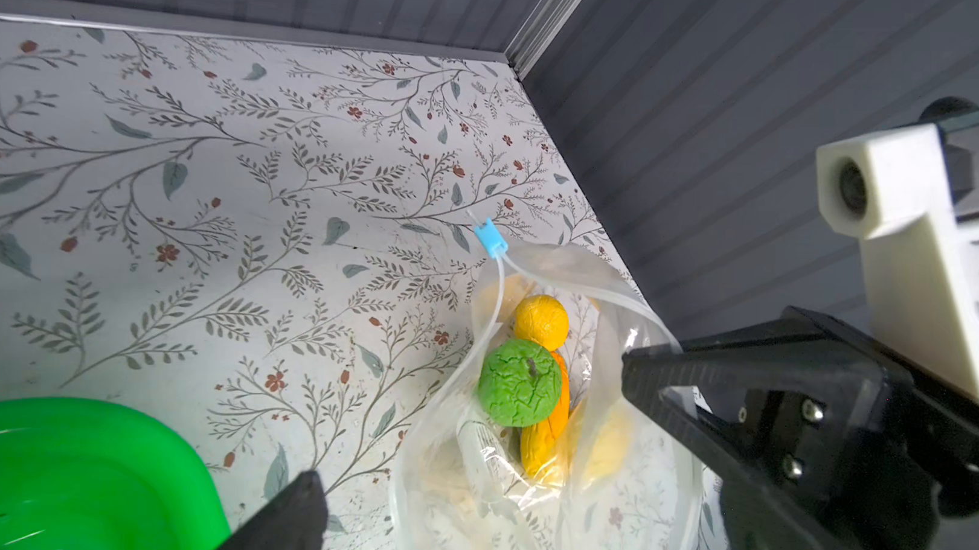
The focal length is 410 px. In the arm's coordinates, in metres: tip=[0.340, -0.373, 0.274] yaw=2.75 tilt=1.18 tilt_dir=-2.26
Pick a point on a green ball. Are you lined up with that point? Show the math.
Green ball: at (518, 390)
Spot straight below the gripper: (295, 546)
Gap right in the picture ≈ 0.125 m
Gap up in the picture ≈ 0.098 m
Picture right, in the arm's axes = (cos(yaw), sin(yaw)) = (cos(2.75), sin(2.75)) = (-0.924, 0.382)
Picture up, in the arm's axes = (-sin(yaw), cos(yaw)) = (-0.382, -0.924)
Move = gap right · picture right + gap up · picture up = 0.125 · (-0.924, 0.382) + 0.098 · (-0.382, -0.924) = (-0.153, -0.043) m
New position = tip + move = (0.340, -0.373) + (-0.153, -0.043) = (0.187, -0.416) m
Length of the move = √((-0.153)² + (-0.043)²) = 0.159 m
Lined up (within 0.02 m)? 0.159 ≥ 0.02, so no
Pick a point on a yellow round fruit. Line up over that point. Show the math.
Yellow round fruit: at (542, 317)
Spot straight below the gripper: (295, 546)
Gap right in the picture ≈ 0.161 m
Gap up in the picture ≈ 0.174 m
Picture right, in the arm's axes = (cos(yaw), sin(yaw)) = (cos(2.75), sin(2.75)) = (-0.924, 0.382)
Picture up, in the arm's axes = (-sin(yaw), cos(yaw)) = (-0.382, -0.924)
Move = gap right · picture right + gap up · picture up = 0.161 · (-0.924, 0.382) + 0.174 · (-0.382, -0.924) = (-0.215, -0.099) m
New position = tip + move = (0.340, -0.373) + (-0.215, -0.099) = (0.125, -0.472) m
Length of the move = √((-0.215)² + (-0.099)²) = 0.237 m
Lined up to begin with (within 0.02 m)? 0.237 ≥ 0.02, so no
